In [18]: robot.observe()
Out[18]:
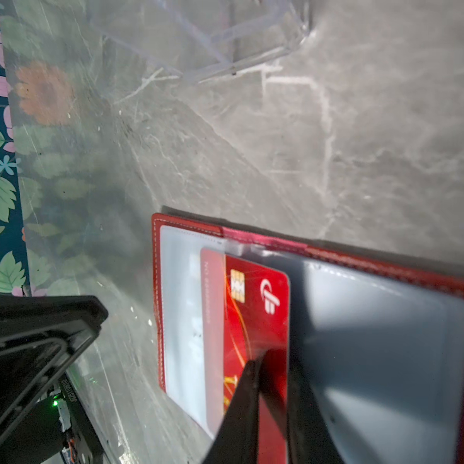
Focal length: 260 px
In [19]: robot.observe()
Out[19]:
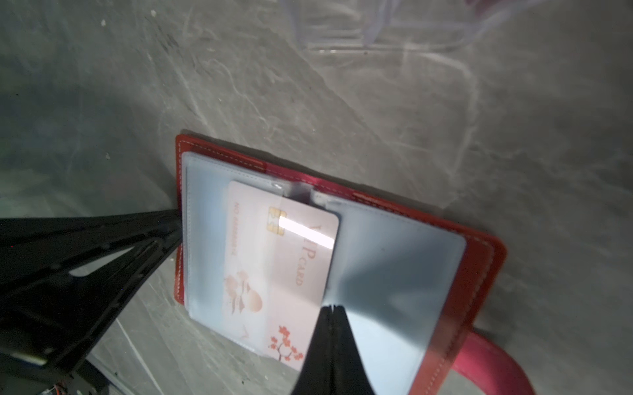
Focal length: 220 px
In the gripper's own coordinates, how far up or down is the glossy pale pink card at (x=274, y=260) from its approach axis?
0.010 metres up
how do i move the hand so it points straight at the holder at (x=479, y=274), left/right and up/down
0.058 metres right, then 0.022 metres up
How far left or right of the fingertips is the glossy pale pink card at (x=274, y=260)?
0.026 metres left
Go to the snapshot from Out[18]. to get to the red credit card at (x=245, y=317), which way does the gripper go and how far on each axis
0.009 metres left, then 0.008 metres up, then 0.018 metres forward
